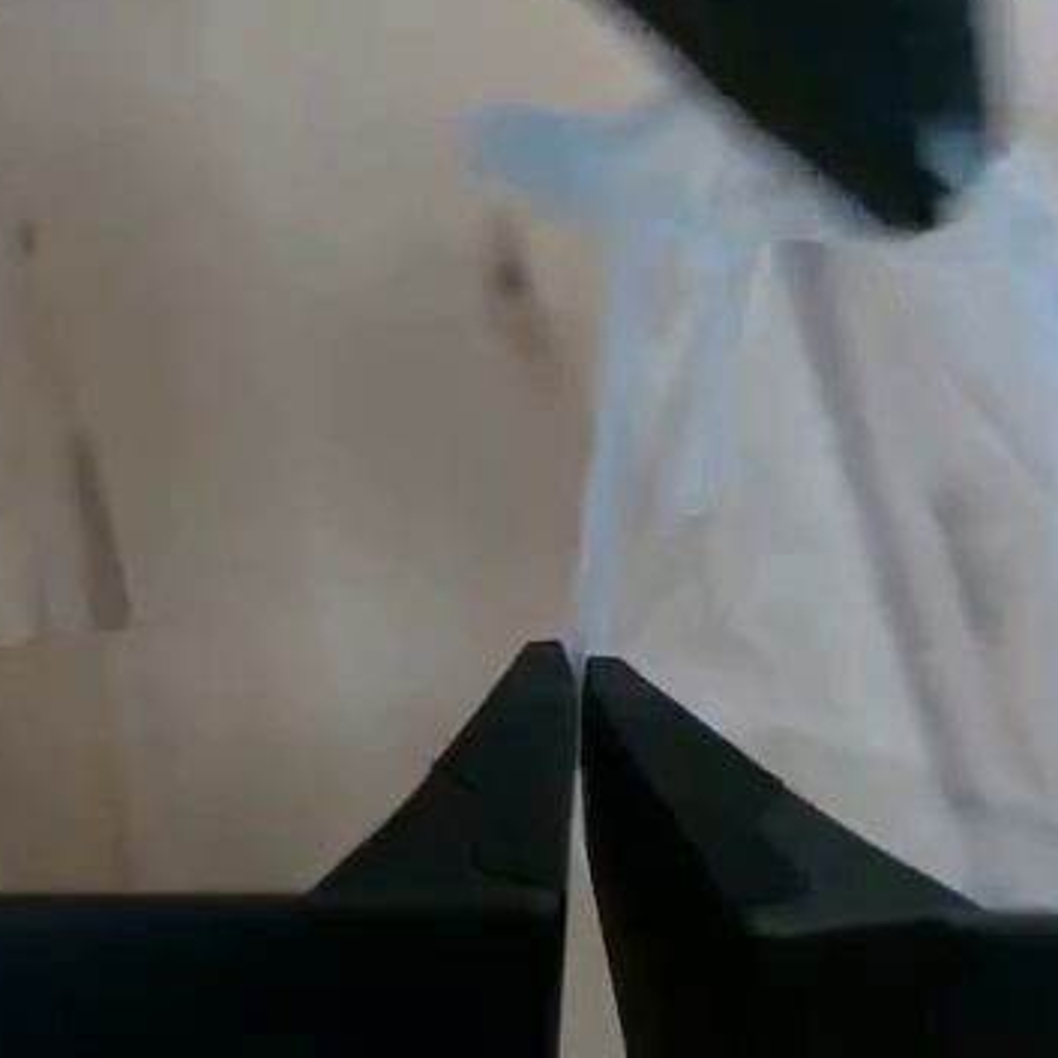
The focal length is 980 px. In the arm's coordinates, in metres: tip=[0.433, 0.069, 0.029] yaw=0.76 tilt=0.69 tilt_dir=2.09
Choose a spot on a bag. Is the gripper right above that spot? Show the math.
Bag: pixel (585, 591)
Where the gripper would land: (516, 718)
Gap right in the image ≈ 0.011 m
Gap up in the image ≈ 0.020 m
Image right, in the arm's axes = (cos(yaw), sin(yaw)) = (cos(0.76), sin(0.76)) = (0.725, 0.689)
Image up, in the arm's axes = (-sin(yaw), cos(yaw)) = (-0.689, 0.725)
Move = gap right × image right + gap up × image up = 0.011 × (0.725, 0.689) + 0.020 × (-0.689, 0.725) = (-0.006, 0.022) m
Target = tip + move = (0.433, 0.069) + (-0.006, 0.022) = (0.427, 0.091) m
Length of the move = √((-0.006)² + 0.022²) = 0.023 m
Lined up (within 0.02 m)? 0.023 ≥ 0.02, so no
